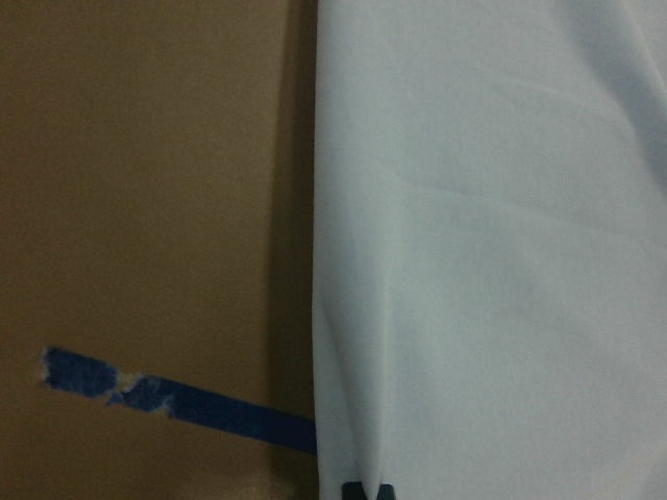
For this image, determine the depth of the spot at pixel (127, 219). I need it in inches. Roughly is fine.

Maybe 6 inches.

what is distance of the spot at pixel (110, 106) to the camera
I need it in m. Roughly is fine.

About 0.14 metres from the camera.

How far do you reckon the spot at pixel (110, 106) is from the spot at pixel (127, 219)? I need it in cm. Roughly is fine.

roughly 3 centimetres

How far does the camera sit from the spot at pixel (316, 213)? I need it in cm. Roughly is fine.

I'd say 17 centimetres.

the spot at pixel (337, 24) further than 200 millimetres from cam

No.

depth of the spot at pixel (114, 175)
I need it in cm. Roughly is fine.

14 centimetres from the camera.

